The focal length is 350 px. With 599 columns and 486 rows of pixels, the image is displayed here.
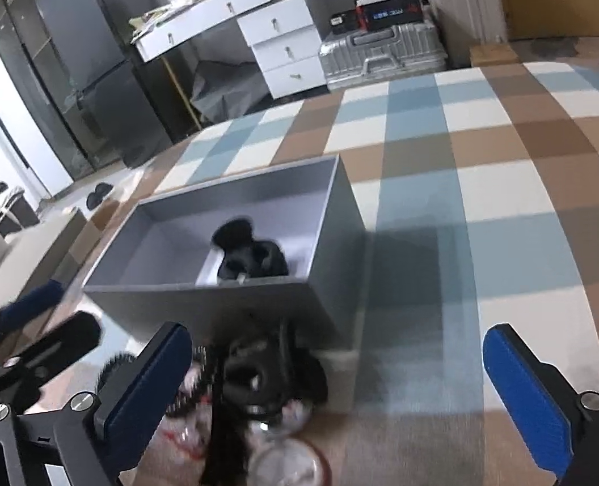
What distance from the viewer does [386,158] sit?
298 millimetres

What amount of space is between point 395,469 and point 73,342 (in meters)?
0.150

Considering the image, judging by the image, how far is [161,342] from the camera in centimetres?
9.8

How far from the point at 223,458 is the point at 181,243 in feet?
0.629

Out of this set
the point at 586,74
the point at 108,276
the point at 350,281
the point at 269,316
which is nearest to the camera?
the point at 269,316

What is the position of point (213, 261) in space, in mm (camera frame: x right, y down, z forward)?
(-71, 16, 281)

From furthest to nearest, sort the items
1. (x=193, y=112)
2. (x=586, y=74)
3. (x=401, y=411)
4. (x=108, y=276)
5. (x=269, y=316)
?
1. (x=193, y=112)
2. (x=586, y=74)
3. (x=108, y=276)
4. (x=269, y=316)
5. (x=401, y=411)

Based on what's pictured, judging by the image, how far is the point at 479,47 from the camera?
111.3cm

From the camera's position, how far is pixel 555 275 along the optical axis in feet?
0.509

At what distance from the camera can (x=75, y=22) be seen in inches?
54.34

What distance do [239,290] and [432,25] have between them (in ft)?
4.183

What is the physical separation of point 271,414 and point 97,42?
210.8 centimetres

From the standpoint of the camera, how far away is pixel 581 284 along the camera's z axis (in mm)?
143

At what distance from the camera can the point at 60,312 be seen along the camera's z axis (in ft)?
1.092

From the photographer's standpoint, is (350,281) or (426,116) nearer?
(350,281)

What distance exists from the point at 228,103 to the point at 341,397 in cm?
180.4

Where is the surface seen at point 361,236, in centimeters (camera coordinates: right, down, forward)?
(4.0, -0.4, 22.7)

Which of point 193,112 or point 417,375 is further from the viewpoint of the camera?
point 193,112

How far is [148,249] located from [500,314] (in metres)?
0.269

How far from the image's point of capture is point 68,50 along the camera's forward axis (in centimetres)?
151.5

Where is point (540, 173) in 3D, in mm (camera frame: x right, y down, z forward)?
(178, -50, 210)

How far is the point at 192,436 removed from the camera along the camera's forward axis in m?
0.160

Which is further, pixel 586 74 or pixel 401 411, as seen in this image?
pixel 586 74
